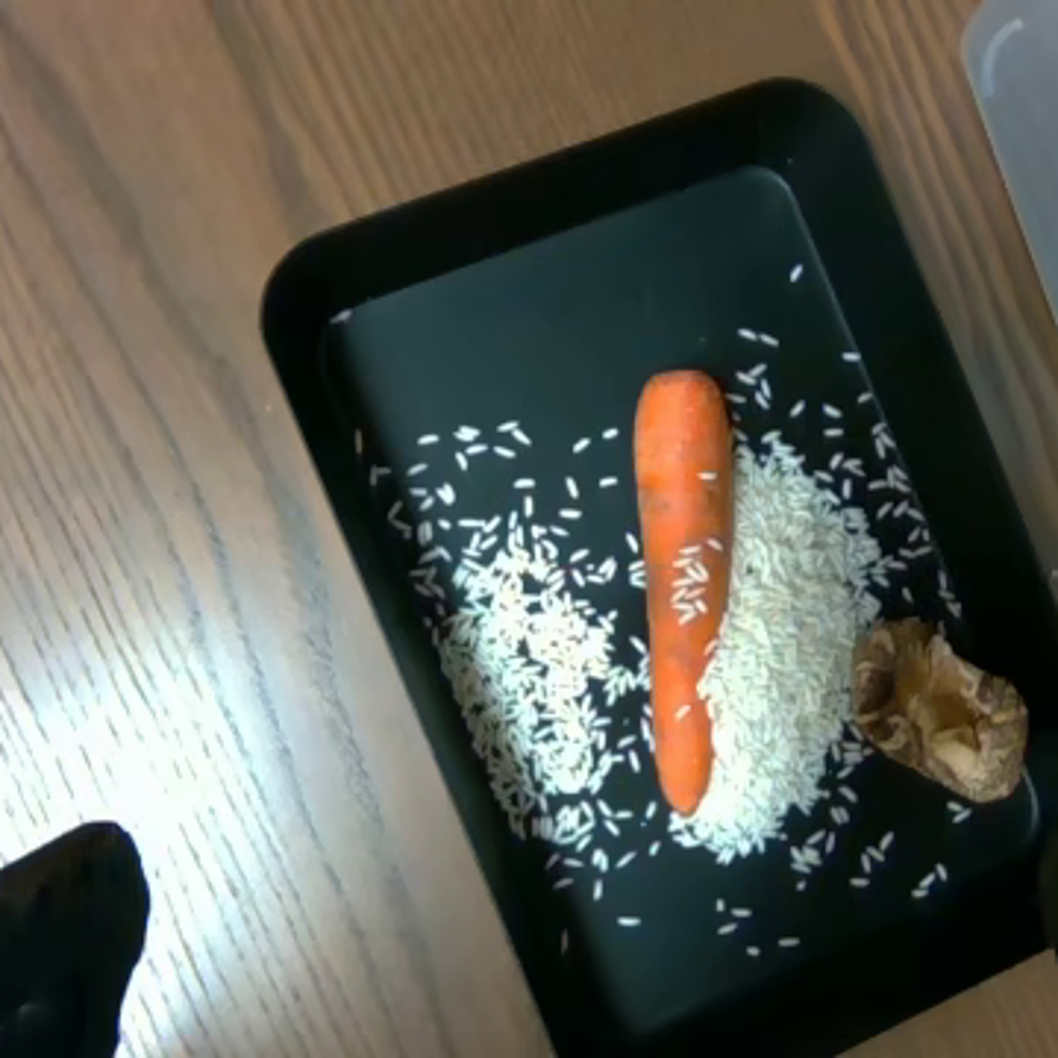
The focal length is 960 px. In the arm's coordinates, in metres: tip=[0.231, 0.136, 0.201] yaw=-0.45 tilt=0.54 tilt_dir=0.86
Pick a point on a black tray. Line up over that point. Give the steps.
Black tray: pixel (574, 274)
Going straight down, the gripper lands at: (494, 677)
Gap right in the image ≈ 0.024 m
Gap up in the image ≈ 0.130 m
Image right, in the arm's axes = (cos(yaw), sin(yaw)) = (cos(-0.45), sin(-0.45)) = (0.900, -0.435)
Image up, in the arm's axes = (-sin(yaw), cos(yaw)) = (0.435, 0.900)
Move = gap right × image right + gap up × image up = 0.024 × (0.900, -0.435) + 0.130 × (0.435, 0.900) = (0.078, 0.107) m
Target = tip + move = (0.231, 0.136) + (0.078, 0.107) = (0.309, 0.243) m
Distance to move = √(0.078² + 0.107²) = 0.132 m
Lined up already (within 0.02 m)? 0.132 ≥ 0.02, so no
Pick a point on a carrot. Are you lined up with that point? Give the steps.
Carrot: pixel (686, 436)
Going straight down, the gripper lands at: (494, 677)
Gap right in the image ≈ 0.055 m
Gap up in the image ≈ 0.074 m
Image right, in the arm's axes = (cos(yaw), sin(yaw)) = (cos(-0.45), sin(-0.45)) = (0.900, -0.435)
Image up, in the arm's axes = (-sin(yaw), cos(yaw)) = (0.435, 0.900)
Move = gap right × image right + gap up × image up = 0.055 × (0.900, -0.435) + 0.074 × (0.435, 0.900) = (0.082, 0.043) m
Target = tip + move = (0.231, 0.136) + (0.082, 0.043) = (0.313, 0.179) m
Distance to move = √(0.082² + 0.043²) = 0.093 m
Lined up (within 0.02 m)? 0.093 ≥ 0.02, so no
